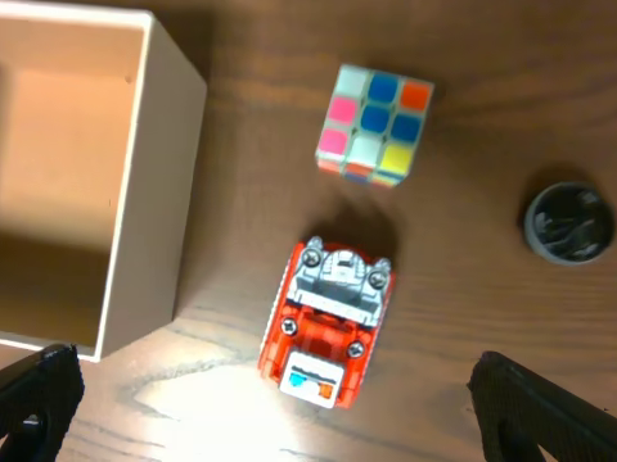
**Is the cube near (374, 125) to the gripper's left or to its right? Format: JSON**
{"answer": "right"}

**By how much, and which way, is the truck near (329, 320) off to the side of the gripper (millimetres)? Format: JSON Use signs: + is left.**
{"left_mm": -32}

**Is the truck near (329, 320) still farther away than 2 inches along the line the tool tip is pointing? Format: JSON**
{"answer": true}

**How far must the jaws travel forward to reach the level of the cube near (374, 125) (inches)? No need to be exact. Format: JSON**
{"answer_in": 7}

